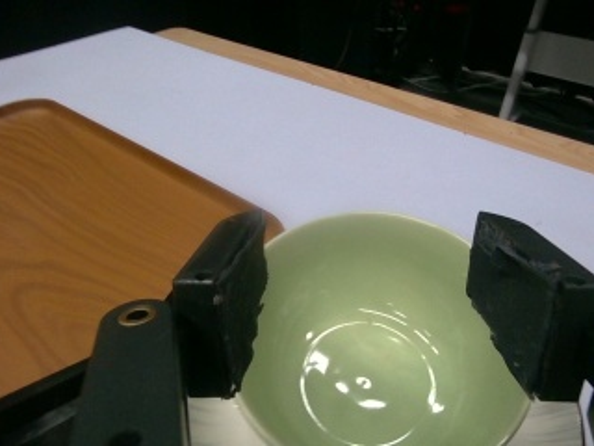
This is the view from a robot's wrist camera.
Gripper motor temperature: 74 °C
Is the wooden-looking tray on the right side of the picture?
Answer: No, the wooden-looking tray is on the left side of the picture.
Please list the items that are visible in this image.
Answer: Green bowl, brown tray, white-topped table, black gripper fingers
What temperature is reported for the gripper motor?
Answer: 74 °C
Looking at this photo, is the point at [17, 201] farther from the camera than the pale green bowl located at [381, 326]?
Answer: yes
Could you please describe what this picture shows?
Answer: Two black gripper fingers are positioned at either side of a glossy green bowl, beside a brown wood-grain tray on a white surface with a wooden edge.
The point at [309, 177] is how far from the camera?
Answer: 34.8 centimetres
